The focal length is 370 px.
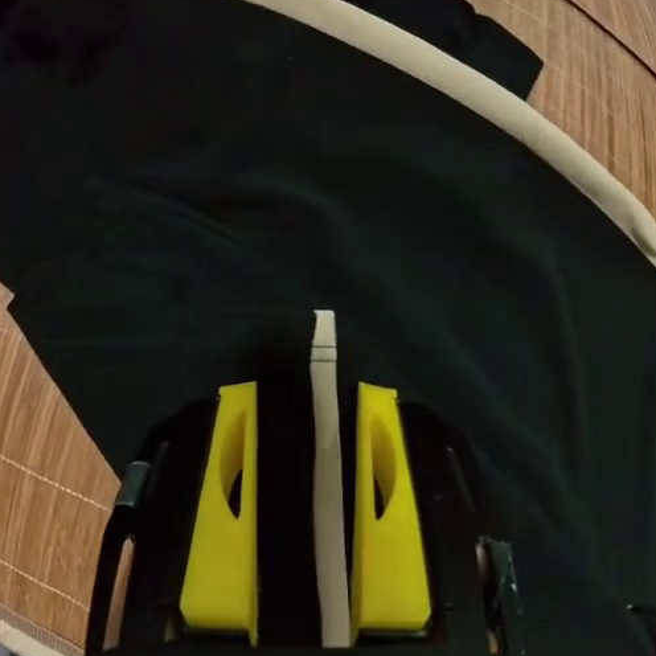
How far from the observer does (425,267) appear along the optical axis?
20.1 centimetres

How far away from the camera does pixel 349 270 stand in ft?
0.638

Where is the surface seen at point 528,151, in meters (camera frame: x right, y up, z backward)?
(0.137, 0.126, -0.226)

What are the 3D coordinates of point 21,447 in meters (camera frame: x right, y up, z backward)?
(-0.175, -0.061, -0.160)

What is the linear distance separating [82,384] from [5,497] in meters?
0.093

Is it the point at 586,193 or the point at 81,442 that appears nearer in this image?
the point at 81,442

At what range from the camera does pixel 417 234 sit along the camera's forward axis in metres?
0.203

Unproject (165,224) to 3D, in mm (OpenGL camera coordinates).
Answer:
(-82, 56, -180)

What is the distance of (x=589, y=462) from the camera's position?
20.8cm

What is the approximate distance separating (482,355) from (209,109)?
20.4 cm

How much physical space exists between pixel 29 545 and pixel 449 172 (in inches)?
13.28

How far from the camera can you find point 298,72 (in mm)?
201

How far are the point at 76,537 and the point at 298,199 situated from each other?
225mm

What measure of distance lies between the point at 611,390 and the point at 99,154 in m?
0.351

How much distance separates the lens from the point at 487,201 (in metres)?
0.214

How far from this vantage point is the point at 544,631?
18.5cm

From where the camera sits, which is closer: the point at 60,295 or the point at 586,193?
the point at 60,295

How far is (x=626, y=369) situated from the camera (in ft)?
0.730

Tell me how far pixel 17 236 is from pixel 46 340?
0.062 metres

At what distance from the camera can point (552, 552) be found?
194 millimetres
